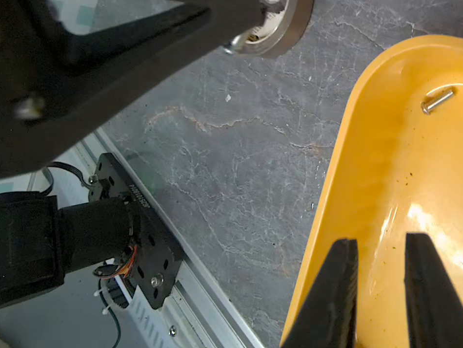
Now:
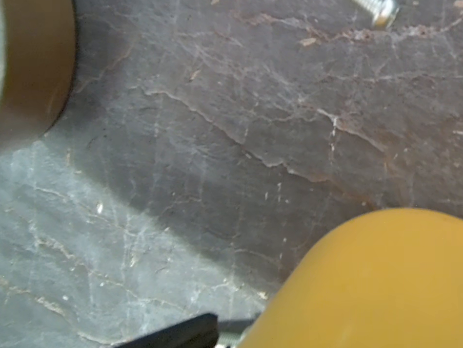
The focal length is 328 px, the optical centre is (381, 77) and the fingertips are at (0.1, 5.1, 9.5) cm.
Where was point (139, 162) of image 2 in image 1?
[329, 54]
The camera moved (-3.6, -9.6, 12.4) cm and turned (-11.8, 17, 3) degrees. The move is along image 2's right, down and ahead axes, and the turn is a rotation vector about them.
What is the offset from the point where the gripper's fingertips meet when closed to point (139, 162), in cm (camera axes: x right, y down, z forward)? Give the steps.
Same point in image 1: (329, 54)
Lens distortion: small
With the camera's turn undone = (329, 54) rotated by (11.8, -17, -3) degrees = (213, -16)
Disparity in y = -16 − 162 = -178 px
Pixels from centre = -16 − 77 = -93 px
Depth = (focal length × move down − pixels from centre × move ahead) ÷ disparity = (328 × (-9.6) − (-93) × 12.4) ÷ (-178) = (-3148.8 − (-1153.2)) ÷ (-178) = -1995.6 ÷ (-178) = 11.2 cm
Right of the camera ≈ -8.3 cm
Down from the camera ≈ 2.7 cm
Offset = (right, down, depth) − fingertips = (-8.3, 2.7, 11.2) − (0.1, 5.1, 9.5) = (-8.4, -2.4, 1.7) cm
Between the fingers? no
